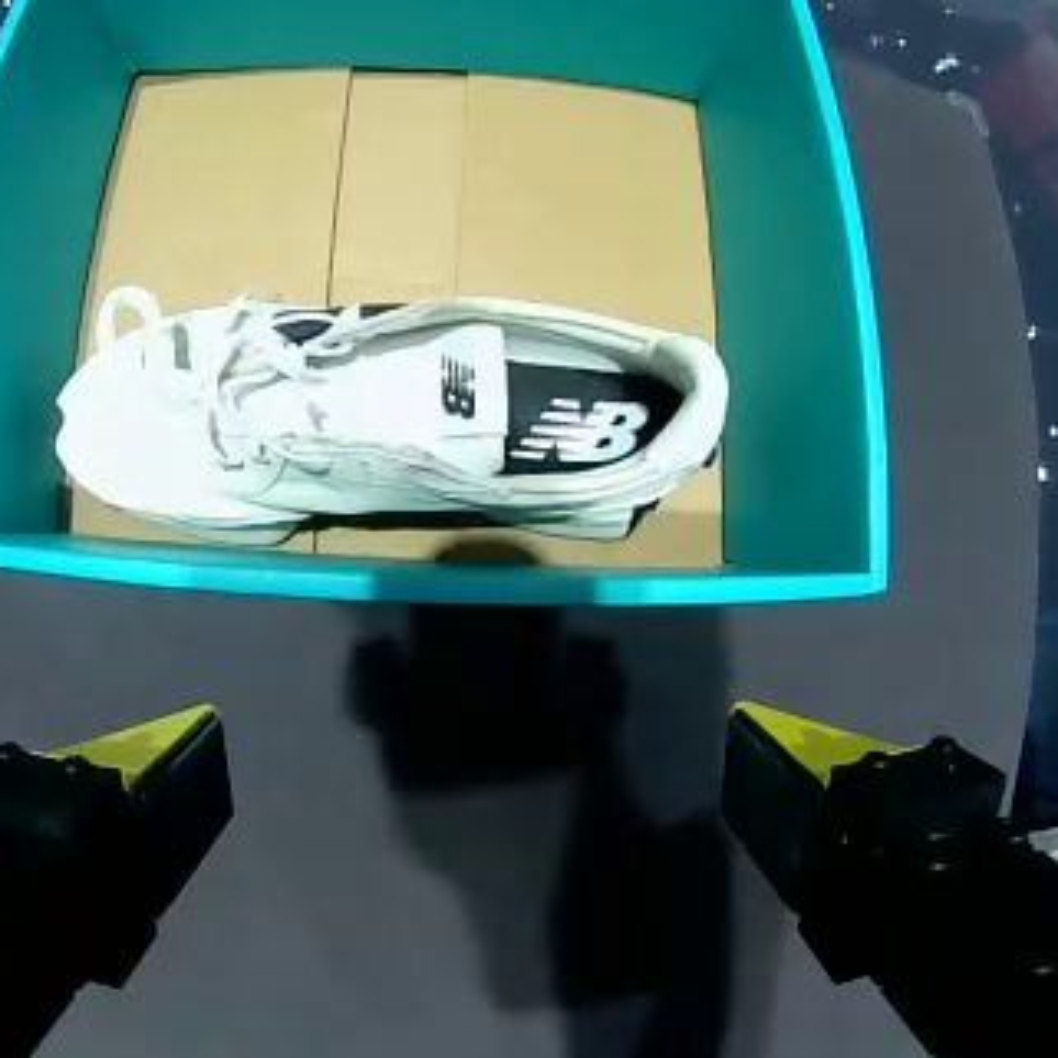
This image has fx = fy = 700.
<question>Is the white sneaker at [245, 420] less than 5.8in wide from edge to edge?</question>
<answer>yes</answer>
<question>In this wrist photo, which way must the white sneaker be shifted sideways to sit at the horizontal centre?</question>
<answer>right</answer>
